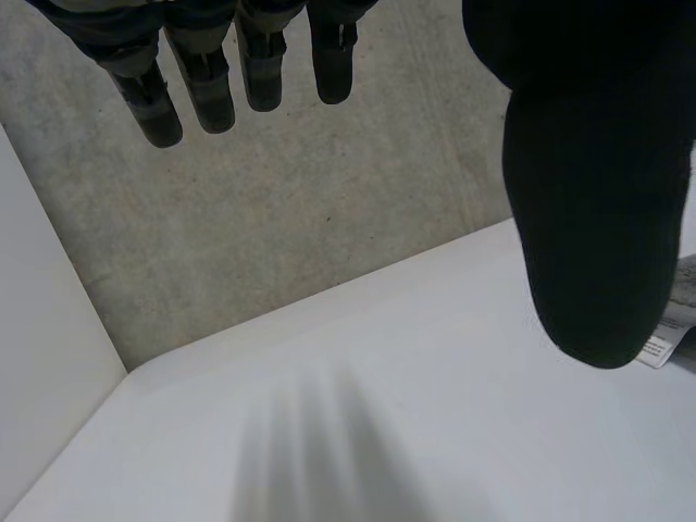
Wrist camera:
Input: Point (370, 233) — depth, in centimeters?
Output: 65.4
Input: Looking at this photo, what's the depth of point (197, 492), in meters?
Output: 0.263
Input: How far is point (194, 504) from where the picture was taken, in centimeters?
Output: 25.2
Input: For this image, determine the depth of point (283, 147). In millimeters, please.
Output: 613
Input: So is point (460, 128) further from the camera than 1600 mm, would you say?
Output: No.
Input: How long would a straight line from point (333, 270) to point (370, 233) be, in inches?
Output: 3.1
